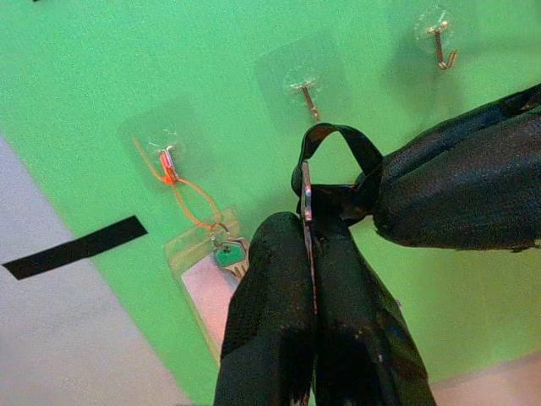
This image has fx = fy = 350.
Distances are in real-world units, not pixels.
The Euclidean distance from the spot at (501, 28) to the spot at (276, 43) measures one hundred forty-five millimetres.
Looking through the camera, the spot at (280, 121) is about two hundred twenty-eight millimetres away.
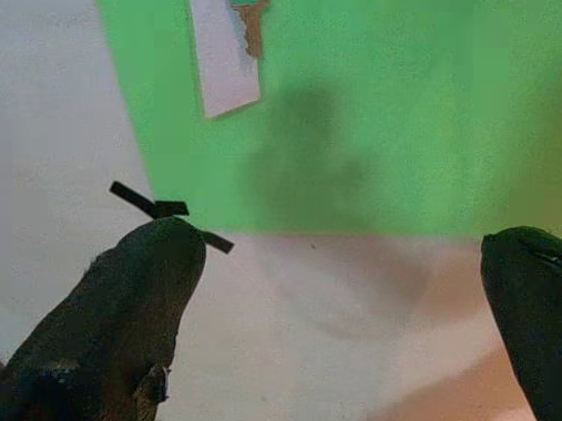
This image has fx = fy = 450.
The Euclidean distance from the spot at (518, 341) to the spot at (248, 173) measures three hundred fourteen millimetres.
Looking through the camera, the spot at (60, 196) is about four hundred twenty-four millimetres away.
